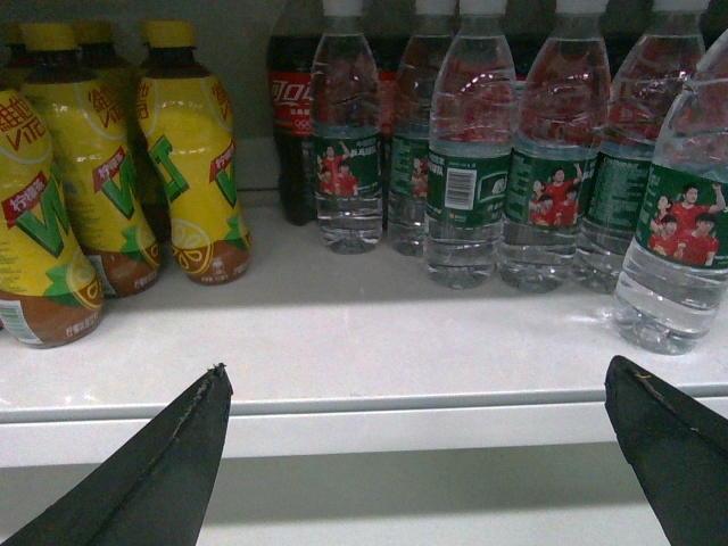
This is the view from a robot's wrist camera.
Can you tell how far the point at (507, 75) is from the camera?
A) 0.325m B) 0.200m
A
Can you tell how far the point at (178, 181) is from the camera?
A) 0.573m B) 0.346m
B
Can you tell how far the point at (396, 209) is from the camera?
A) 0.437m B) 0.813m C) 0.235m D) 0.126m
A
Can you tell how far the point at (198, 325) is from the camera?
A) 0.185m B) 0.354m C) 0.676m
B
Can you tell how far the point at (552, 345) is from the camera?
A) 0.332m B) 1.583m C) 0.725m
A
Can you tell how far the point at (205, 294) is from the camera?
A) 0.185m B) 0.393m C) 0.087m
B
